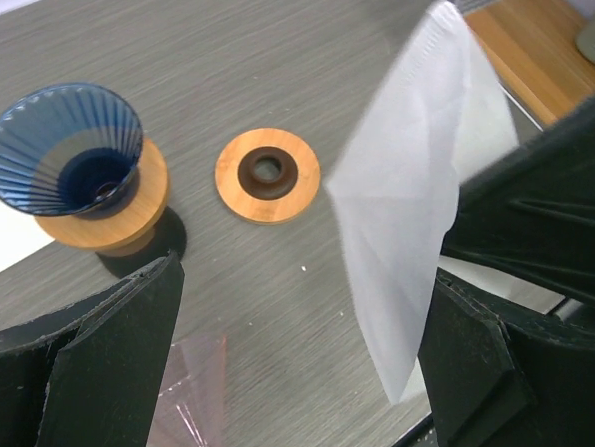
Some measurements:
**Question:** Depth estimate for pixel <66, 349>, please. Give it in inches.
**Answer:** 3.0in

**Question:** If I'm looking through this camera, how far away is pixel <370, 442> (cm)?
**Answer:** 36.9cm

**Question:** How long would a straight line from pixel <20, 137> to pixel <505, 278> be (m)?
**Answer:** 0.292m

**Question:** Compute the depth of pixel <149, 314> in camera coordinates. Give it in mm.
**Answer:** 118mm

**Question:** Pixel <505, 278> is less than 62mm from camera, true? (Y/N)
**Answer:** N

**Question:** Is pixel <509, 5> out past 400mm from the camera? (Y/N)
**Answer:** Y

